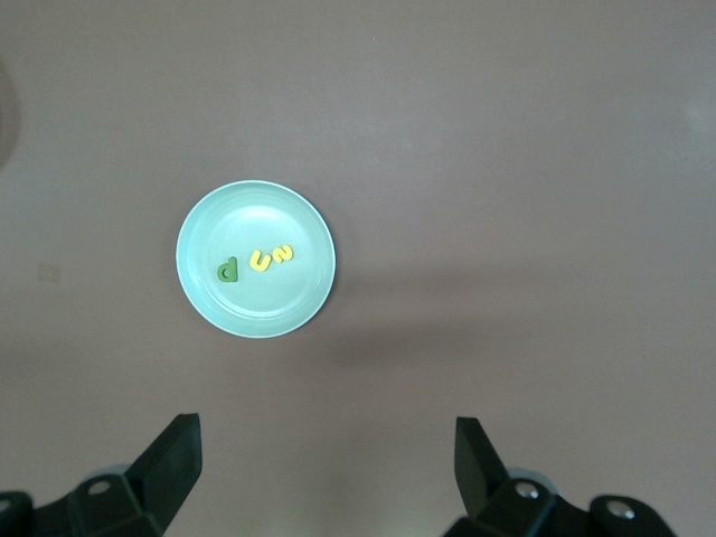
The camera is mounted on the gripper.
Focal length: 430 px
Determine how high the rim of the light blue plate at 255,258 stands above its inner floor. about 1.7 centimeters
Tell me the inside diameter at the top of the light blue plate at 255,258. about 18.8 centimeters
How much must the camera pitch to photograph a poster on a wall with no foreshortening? about 81°
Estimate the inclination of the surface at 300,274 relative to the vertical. about 88°
